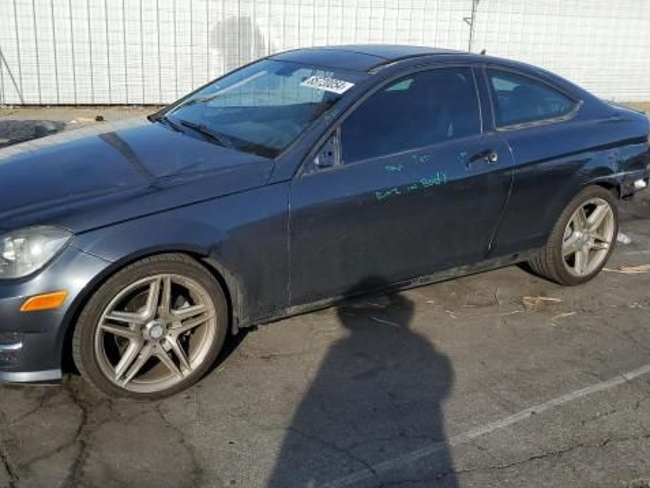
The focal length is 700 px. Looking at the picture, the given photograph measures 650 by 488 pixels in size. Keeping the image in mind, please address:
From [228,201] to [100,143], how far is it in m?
1.05

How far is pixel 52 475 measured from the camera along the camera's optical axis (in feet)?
9.39

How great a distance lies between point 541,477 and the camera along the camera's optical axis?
10.2 feet

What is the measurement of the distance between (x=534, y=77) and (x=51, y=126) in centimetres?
786

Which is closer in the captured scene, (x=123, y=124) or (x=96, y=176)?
(x=96, y=176)

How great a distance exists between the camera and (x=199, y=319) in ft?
11.5

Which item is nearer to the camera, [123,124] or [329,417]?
[329,417]

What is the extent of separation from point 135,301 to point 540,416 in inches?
81.7

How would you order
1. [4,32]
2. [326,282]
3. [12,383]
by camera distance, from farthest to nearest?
[4,32]
[326,282]
[12,383]

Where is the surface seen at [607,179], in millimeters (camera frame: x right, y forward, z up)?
(2003, 5140, 463)

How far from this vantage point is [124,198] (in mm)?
3238

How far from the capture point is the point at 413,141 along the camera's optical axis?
4.15 metres

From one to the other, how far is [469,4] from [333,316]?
1314cm

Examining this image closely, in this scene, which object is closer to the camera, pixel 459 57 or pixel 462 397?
pixel 462 397

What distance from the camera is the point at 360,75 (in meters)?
4.13

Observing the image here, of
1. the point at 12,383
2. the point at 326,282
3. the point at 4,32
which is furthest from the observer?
the point at 4,32

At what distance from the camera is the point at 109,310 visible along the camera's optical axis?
3.21 metres

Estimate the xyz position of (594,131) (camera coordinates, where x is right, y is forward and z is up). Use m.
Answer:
(1.89, 5.05, 0.79)

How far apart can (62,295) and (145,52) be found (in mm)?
10864

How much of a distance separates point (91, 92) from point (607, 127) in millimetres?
10093

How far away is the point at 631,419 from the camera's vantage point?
142 inches

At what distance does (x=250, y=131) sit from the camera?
4026mm

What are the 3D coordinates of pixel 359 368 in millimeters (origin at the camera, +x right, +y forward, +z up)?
(185, 3904, -684)
